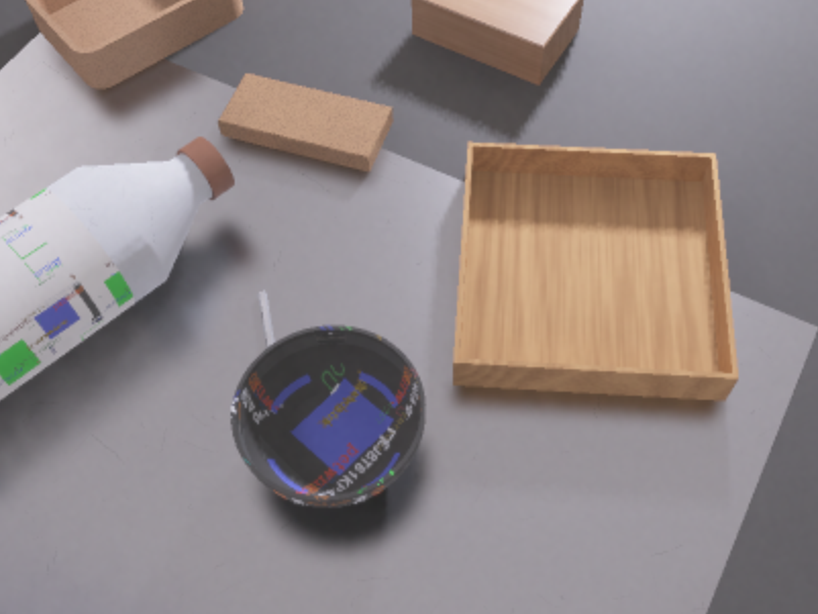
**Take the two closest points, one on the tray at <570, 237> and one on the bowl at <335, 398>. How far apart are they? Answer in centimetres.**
2 centimeters

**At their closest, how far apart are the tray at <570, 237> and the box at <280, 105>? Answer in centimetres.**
5 centimeters

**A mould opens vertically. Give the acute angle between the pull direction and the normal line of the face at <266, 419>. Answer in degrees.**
49 degrees

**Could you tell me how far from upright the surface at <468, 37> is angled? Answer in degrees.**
0 degrees

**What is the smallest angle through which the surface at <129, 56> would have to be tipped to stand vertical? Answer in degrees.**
0 degrees

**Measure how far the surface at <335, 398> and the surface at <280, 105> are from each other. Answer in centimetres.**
19 centimeters

